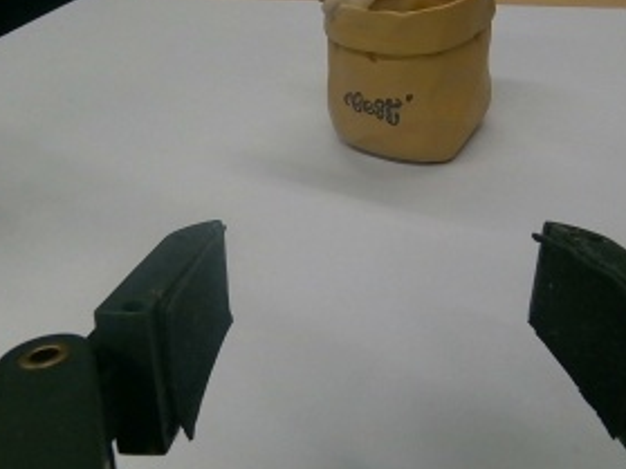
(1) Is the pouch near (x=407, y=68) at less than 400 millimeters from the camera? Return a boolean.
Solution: true
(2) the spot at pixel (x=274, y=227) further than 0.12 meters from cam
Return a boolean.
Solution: true
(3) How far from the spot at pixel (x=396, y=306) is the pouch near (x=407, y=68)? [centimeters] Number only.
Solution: 10.3
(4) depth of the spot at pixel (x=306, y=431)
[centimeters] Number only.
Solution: 15.7
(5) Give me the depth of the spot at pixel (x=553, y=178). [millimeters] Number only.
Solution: 219
